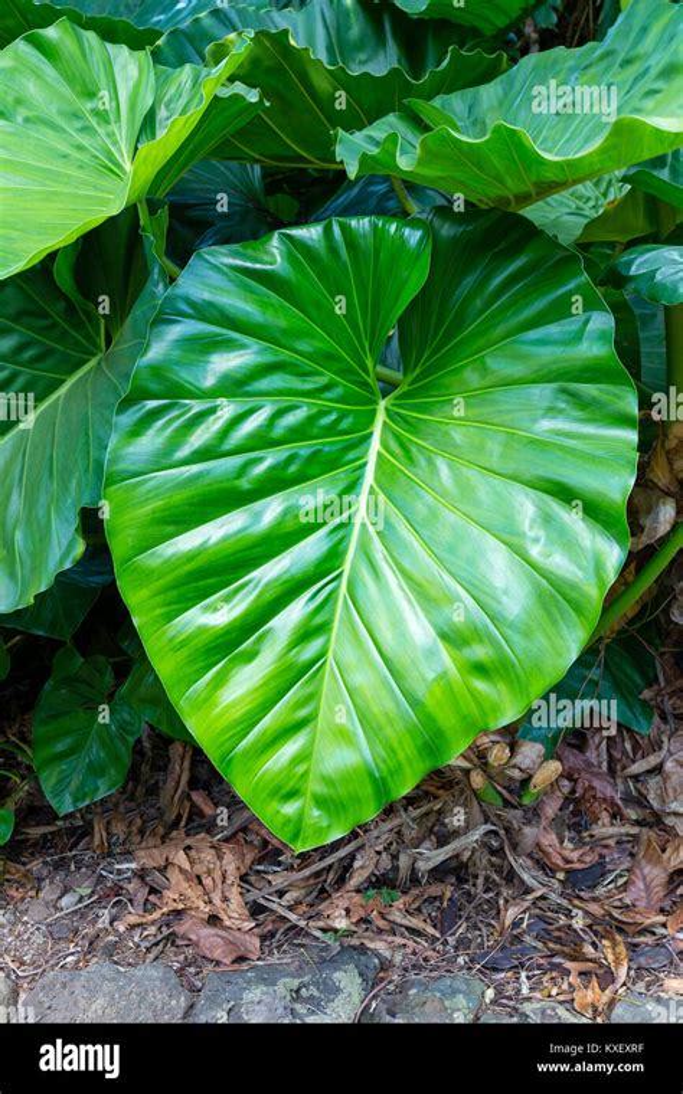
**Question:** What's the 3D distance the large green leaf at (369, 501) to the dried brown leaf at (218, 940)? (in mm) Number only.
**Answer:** 609

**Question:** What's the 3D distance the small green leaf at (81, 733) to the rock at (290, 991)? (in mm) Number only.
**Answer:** 457

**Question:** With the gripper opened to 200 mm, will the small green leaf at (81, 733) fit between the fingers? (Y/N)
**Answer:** Y.

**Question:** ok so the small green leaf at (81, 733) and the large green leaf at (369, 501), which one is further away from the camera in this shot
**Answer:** small green leaf

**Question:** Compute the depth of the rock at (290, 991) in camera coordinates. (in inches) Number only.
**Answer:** 61.6

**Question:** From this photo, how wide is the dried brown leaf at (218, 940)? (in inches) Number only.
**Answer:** 1.6

